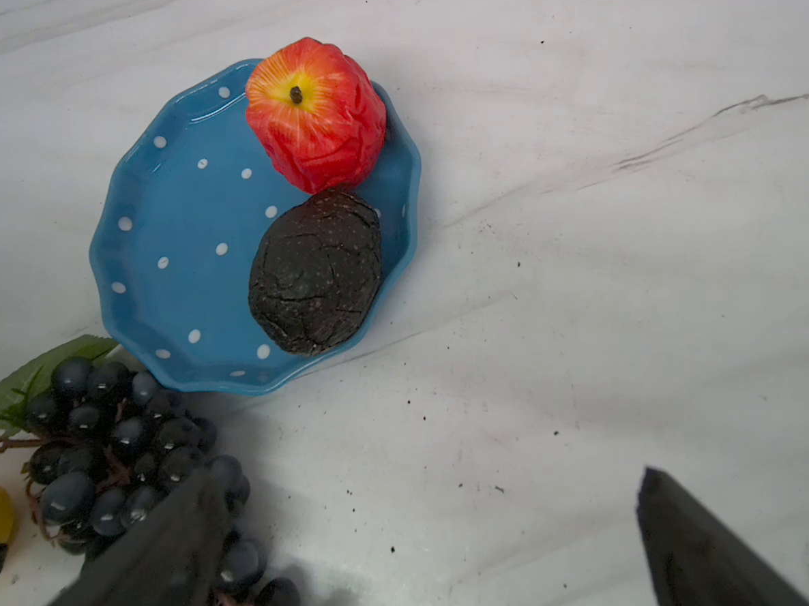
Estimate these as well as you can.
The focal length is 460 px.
[request] sideways offset the blackish avocado vs gripper
(in inches)
[reply] left: 2.0 in
[request] sideways offset the blue polka-dot fruit bowl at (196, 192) vs gripper
(in inches)
[reply] left: 5.8 in
